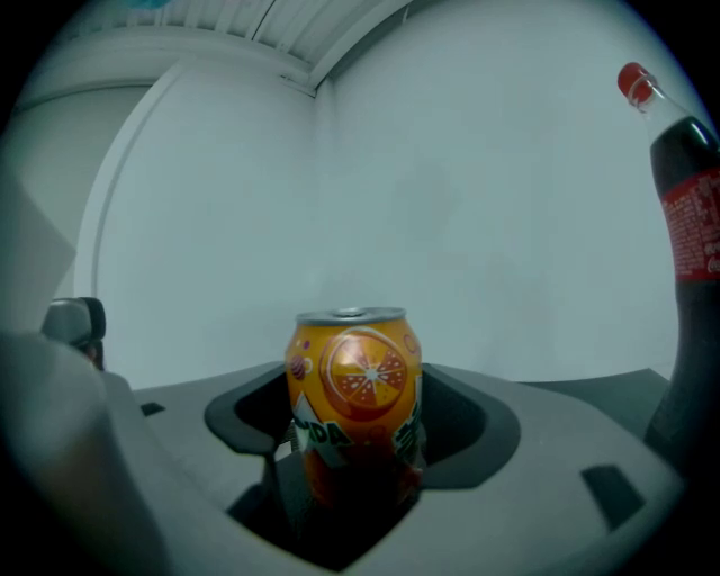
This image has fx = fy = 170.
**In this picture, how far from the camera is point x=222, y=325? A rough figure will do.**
about 52 centimetres

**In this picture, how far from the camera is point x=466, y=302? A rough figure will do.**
about 38 centimetres

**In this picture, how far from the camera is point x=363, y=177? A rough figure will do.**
about 61 centimetres

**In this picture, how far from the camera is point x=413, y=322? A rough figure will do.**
about 49 centimetres

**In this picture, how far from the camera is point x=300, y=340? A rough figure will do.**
about 6 centimetres

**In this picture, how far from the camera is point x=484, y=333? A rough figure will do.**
about 35 centimetres

